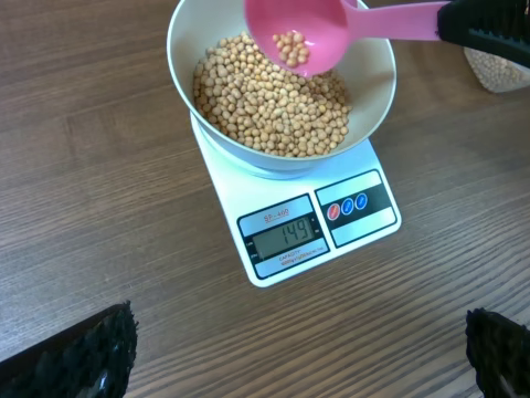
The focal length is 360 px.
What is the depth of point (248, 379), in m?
0.288
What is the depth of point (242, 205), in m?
0.304
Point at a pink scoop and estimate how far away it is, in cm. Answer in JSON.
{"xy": [332, 23], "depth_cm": 23.0}
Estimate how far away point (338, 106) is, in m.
0.318
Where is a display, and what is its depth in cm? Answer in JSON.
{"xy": [290, 233], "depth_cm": 31.1}
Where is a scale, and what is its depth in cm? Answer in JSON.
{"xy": [305, 217], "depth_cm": 31.6}
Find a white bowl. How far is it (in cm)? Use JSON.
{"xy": [207, 21], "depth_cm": 27.8}
